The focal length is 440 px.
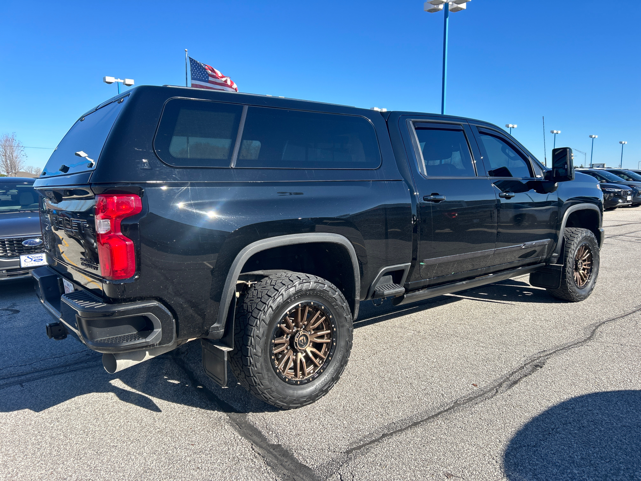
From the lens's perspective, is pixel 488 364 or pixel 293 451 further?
pixel 488 364

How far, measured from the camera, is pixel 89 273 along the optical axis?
253 cm

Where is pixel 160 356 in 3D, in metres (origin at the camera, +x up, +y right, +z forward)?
(-1.01, -1.38, 3.78)

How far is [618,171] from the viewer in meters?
22.5

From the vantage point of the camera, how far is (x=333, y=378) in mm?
2979

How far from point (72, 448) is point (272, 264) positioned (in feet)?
5.32

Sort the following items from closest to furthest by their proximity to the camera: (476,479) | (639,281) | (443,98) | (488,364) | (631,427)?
1. (476,479)
2. (631,427)
3. (488,364)
4. (639,281)
5. (443,98)

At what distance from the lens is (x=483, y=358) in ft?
11.9

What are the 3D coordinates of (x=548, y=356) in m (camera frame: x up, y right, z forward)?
(-0.96, 1.90, 3.65)

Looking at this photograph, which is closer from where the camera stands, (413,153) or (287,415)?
(287,415)

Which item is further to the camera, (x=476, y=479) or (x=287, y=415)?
(x=287, y=415)

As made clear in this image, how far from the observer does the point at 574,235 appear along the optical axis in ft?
16.6

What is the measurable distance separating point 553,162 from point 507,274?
1225 millimetres

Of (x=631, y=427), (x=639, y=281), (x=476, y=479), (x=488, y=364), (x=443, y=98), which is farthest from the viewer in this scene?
(x=443, y=98)

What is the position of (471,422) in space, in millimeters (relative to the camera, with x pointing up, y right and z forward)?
(-1108, 920, 2666)

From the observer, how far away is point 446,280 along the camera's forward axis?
3.98 metres

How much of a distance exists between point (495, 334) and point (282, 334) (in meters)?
2.36

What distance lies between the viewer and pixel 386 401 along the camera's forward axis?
2928 millimetres

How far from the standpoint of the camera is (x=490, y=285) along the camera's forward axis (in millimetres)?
6148

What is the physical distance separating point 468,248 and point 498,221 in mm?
490

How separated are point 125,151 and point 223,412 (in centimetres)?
173

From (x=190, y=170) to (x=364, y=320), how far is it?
263cm

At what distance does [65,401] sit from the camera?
9.87 feet
